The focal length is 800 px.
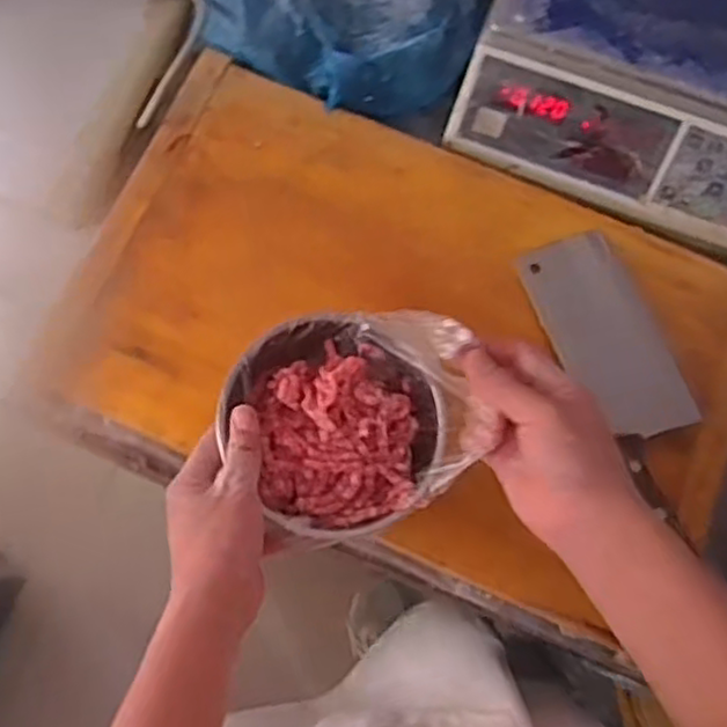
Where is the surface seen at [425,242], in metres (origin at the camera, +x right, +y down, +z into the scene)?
(0.056, -0.113, 0.741)

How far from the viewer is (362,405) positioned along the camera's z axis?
607 mm

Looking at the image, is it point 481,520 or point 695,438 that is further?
point 481,520

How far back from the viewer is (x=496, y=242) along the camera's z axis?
72.9 centimetres

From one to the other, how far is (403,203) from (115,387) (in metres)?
0.308

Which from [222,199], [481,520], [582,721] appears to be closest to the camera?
[582,721]

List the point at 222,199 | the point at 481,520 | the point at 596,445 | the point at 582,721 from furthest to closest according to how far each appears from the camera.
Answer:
the point at 481,520, the point at 222,199, the point at 582,721, the point at 596,445

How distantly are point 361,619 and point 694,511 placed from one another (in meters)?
0.909

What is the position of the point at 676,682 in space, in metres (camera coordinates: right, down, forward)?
(0.174, 0.177, 0.462)

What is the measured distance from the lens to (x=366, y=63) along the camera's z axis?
28.80 inches

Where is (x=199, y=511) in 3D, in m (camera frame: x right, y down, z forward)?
(-0.110, 0.098, 0.540)

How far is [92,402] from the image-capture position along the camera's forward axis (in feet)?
2.290

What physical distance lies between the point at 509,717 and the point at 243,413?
0.988 ft

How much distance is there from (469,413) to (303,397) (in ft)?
0.407

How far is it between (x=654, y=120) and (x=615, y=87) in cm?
4.9

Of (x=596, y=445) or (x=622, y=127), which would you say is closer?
(x=596, y=445)

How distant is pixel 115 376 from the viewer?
69.2 cm

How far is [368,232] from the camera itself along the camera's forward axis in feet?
2.454

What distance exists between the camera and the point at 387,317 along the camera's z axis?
0.615 metres

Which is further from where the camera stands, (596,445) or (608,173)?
(608,173)

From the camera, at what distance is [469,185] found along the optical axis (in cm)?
73.7

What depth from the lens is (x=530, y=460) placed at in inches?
20.69

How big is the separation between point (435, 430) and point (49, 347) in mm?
344
